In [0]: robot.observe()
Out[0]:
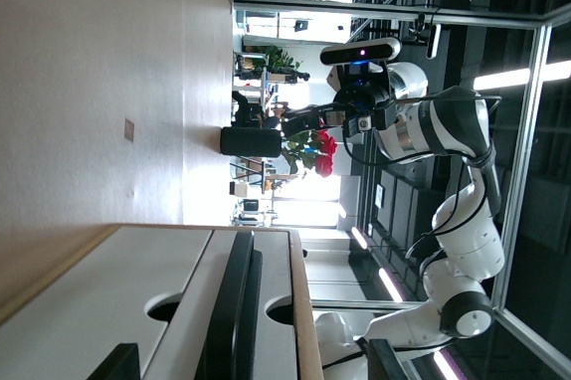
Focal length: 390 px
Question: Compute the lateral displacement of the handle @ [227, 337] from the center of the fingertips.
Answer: Roughly 1.5 cm left for the handle @ [227, 337].

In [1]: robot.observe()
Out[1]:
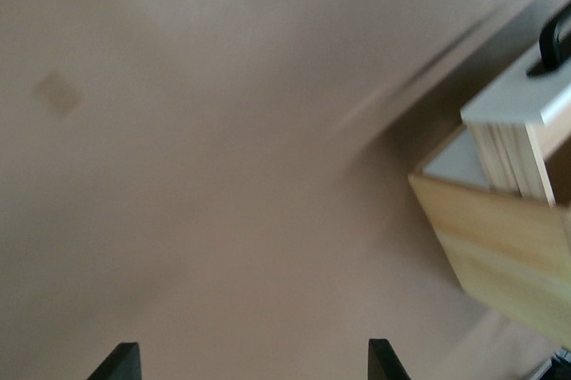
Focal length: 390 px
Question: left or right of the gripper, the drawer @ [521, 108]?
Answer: I'm going with right.

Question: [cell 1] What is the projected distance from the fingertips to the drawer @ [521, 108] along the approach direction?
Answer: That'd be 16.1 cm.

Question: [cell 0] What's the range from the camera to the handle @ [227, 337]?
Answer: 18.5 cm or so.

